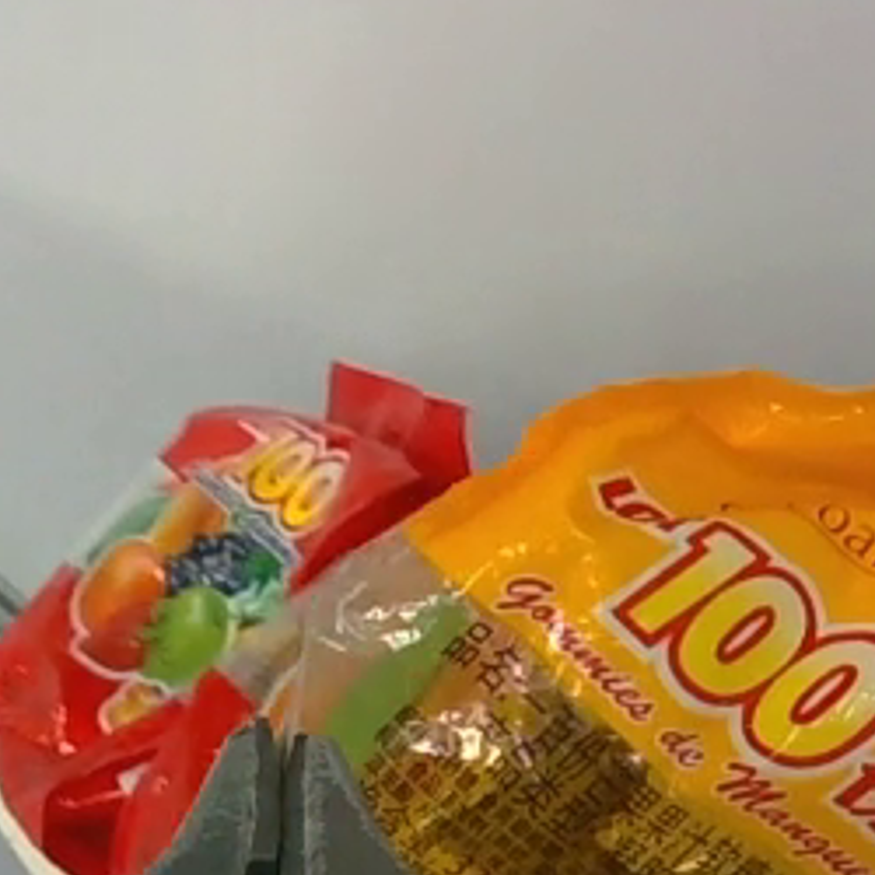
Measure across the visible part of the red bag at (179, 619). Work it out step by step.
Real span ~ 18.7 cm
Edges: (18, 819), (377, 376)
Span in the image = sqrt((377 - 18)**2 + (819 - 376)**2) = 570 px
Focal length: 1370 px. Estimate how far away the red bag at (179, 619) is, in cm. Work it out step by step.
Distance = focal length * real span / span in the image = 1370 * 18.7 / 570 = 44.9 cm
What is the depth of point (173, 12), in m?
0.54
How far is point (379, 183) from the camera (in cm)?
56.1
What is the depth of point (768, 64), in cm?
44.7
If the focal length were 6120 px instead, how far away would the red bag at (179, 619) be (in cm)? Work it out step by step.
Distance = focal length * real span / span in the image = 6120 * 18.7 / 570 = 200.8 cm
